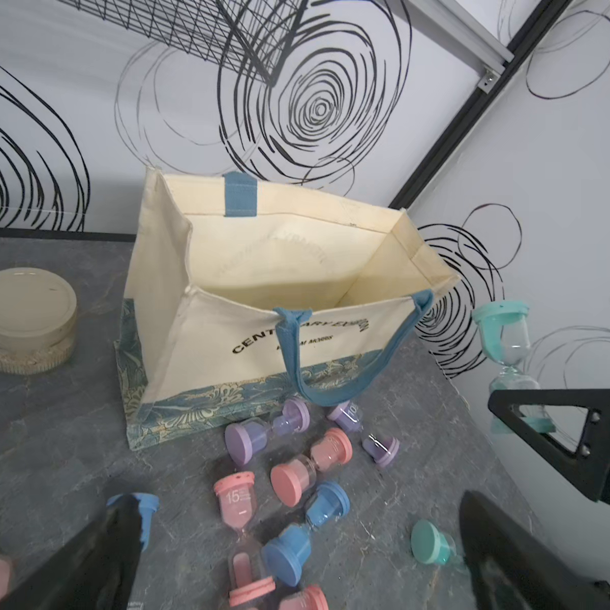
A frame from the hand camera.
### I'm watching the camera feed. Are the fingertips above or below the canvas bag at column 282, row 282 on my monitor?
below

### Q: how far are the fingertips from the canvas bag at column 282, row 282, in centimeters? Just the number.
36.9

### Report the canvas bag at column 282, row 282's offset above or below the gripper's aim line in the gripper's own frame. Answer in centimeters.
9.0 down

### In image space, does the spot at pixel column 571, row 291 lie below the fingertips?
no

